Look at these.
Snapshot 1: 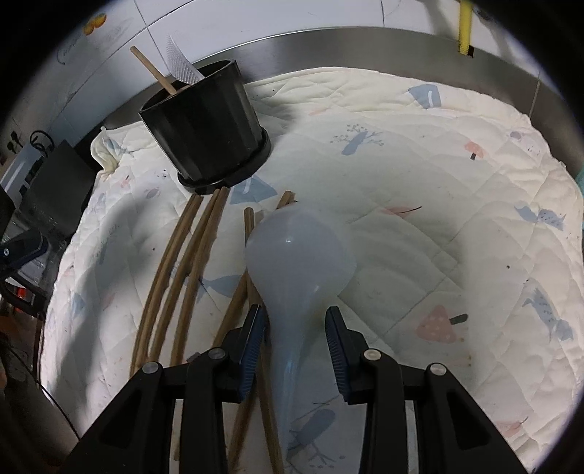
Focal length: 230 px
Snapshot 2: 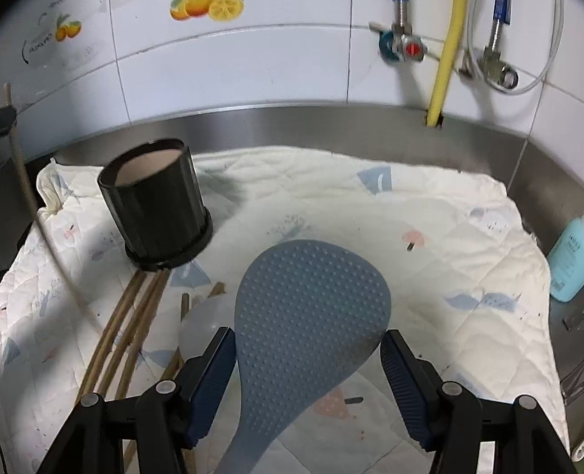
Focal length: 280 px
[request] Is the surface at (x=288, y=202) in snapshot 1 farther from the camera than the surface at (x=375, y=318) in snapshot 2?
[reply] Yep.
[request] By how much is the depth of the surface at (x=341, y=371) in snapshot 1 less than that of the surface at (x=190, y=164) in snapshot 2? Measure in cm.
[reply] 18.3 cm.
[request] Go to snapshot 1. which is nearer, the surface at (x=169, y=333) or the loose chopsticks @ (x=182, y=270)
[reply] The surface at (x=169, y=333).
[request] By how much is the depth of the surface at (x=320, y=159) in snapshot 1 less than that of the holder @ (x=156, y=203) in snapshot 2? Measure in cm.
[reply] 3.2 cm.
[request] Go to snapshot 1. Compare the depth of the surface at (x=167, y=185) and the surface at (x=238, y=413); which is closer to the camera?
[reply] The surface at (x=238, y=413).
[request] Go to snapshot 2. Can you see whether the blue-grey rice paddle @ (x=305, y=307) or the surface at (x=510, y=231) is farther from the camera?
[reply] The surface at (x=510, y=231).
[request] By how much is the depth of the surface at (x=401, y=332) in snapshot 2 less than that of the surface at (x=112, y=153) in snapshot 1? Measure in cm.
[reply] 10.3 cm.
